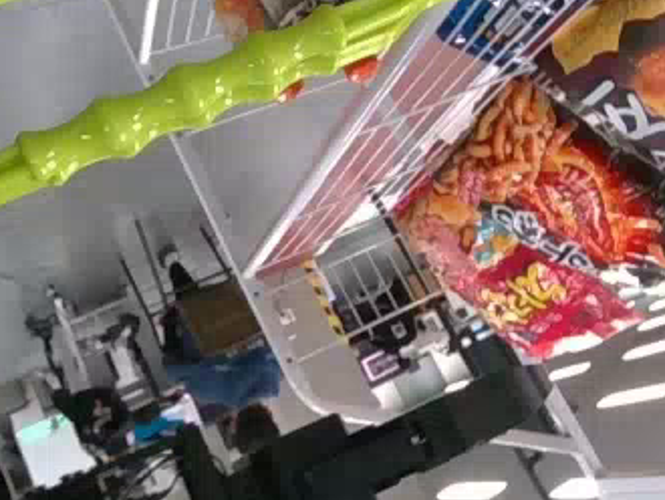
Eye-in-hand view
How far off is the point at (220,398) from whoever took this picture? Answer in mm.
3571 millimeters.
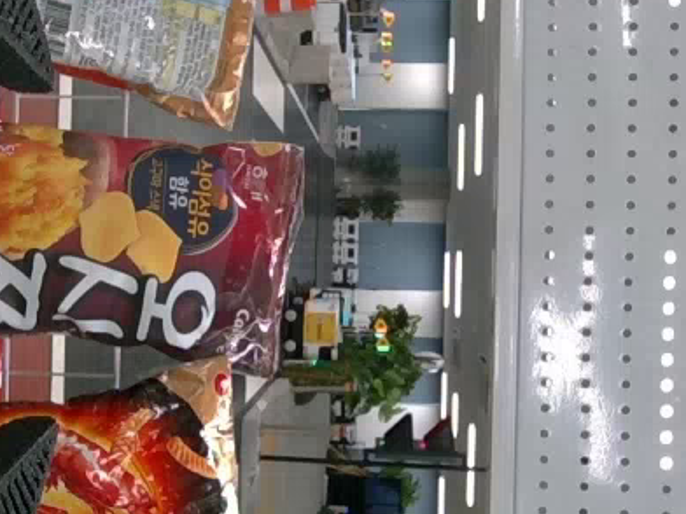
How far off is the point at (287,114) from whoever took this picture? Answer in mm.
7198 millimeters.
